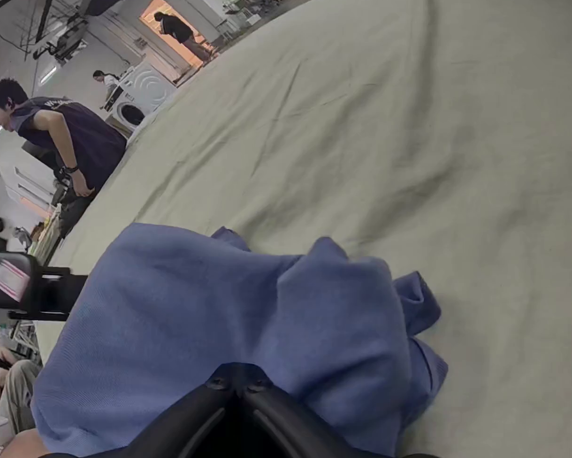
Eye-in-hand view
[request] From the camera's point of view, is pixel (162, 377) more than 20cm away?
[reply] no
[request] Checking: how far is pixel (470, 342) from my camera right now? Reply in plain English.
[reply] It's about 7.6cm away.
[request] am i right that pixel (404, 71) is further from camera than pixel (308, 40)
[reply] no
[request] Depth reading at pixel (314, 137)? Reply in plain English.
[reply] Depth: 19.7cm.
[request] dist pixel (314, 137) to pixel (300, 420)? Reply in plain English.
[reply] Roughly 18.2cm.
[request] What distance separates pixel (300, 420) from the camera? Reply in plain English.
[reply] 6.2cm from the camera.
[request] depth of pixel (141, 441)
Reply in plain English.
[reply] 4.7cm.
